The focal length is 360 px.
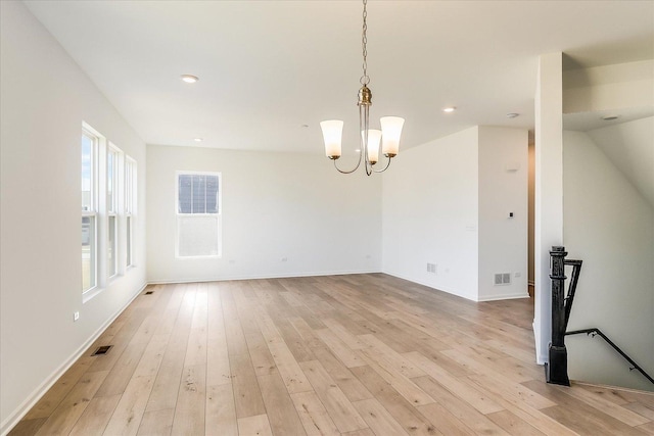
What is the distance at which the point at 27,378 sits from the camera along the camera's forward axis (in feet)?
7.77

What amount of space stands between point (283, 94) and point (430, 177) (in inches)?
140

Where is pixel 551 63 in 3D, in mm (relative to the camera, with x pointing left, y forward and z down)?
(-1907, 3035, -1312)

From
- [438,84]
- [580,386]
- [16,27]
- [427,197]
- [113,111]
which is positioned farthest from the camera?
[427,197]

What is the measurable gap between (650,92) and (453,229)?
3.20 m

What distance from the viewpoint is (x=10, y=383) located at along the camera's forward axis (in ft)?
7.14

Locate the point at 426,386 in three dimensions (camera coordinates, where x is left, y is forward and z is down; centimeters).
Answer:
(-76, 271, 128)

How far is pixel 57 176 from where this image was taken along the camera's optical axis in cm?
283

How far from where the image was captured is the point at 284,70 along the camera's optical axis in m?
3.35

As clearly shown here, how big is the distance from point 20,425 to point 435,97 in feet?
14.9

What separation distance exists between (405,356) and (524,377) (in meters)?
0.96

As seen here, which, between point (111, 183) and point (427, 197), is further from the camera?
point (427, 197)

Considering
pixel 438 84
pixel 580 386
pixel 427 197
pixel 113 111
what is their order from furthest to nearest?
pixel 427 197 > pixel 113 111 > pixel 438 84 > pixel 580 386

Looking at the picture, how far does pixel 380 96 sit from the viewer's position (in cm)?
405

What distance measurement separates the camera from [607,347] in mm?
4176

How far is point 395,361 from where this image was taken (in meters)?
3.16

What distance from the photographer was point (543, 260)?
10.1ft

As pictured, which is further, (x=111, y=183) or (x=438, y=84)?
(x=111, y=183)

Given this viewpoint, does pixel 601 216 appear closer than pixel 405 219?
Yes

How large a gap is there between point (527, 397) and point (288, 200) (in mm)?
5855

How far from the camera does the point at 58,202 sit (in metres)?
2.85

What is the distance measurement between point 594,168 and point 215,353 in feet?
15.1

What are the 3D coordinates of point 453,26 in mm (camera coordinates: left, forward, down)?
(-911, 2576, -1387)
